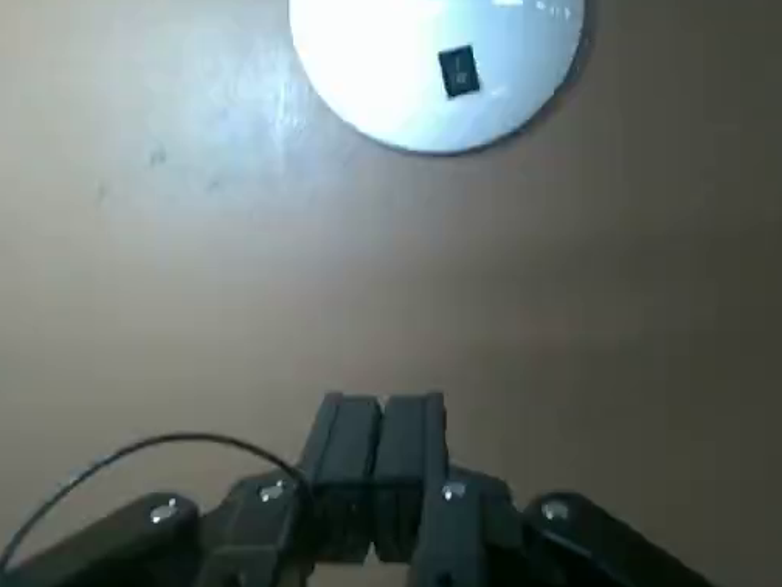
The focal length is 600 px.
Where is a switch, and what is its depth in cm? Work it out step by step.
Location: (460, 72)
Endpoints: (454, 49), (463, 93)
Size in the image = √((463 − 454)² + (93 − 49)²) = 45 px
Real size ≈ 2.1 cm
Distance from the camera = focal length × real size / size in the image = 600 × 2.1 / 45 = 28.0 cm
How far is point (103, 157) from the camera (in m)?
0.299
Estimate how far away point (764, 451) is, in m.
0.310
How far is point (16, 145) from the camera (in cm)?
29.8
